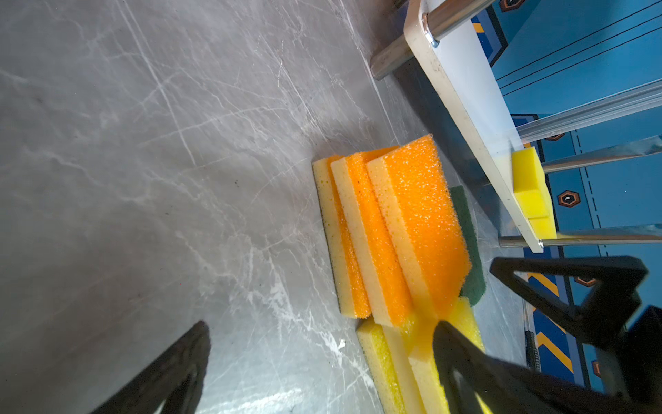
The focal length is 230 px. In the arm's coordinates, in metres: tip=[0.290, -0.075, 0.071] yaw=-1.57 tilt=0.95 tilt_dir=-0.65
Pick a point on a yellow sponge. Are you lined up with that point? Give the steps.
Yellow sponge: pixel (529, 187)
Spot straight below the gripper: (253, 314)
Error right in the image ≈ 0.389 m
Error up in the image ≈ 0.128 m
Image right, in the arm's axes = (cos(yaw), sin(yaw)) = (cos(-1.57), sin(-1.57)) = (0.001, -1.000)
Image up, in the arm's axes = (-sin(yaw), cos(yaw)) = (1.000, 0.001)
Move = error right × image right + error up × image up = 0.389 × (0.001, -1.000) + 0.128 × (1.000, 0.001) = (0.128, -0.389) m
Target = tip + move = (0.290, -0.075) + (0.128, -0.389) = (0.418, -0.464) m
Length of the move = √(0.128² + (-0.389)²) = 0.410 m
Lined up (within 0.02 m)? 0.410 ≥ 0.02, so no
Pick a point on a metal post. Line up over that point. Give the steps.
Metal post: pixel (447, 19)
Spot straight below the gripper: (253, 314)
Error right in the image ≈ 0.127 m
Error up in the image ≈ 0.225 m
Image right, in the arm's axes = (cos(yaw), sin(yaw)) = (cos(-1.57), sin(-1.57)) = (0.001, -1.000)
Image up, in the arm's axes = (-sin(yaw), cos(yaw)) = (1.000, 0.001)
Move = error right × image right + error up × image up = 0.127 × (0.001, -1.000) + 0.225 × (1.000, 0.001) = (0.225, -0.127) m
Target = tip + move = (0.290, -0.075) + (0.225, -0.127) = (0.515, -0.202) m
Length of the move = √(0.225² + (-0.127)²) = 0.258 m
Lined up before the move (within 0.02 m)? 0.258 ≥ 0.02, so no
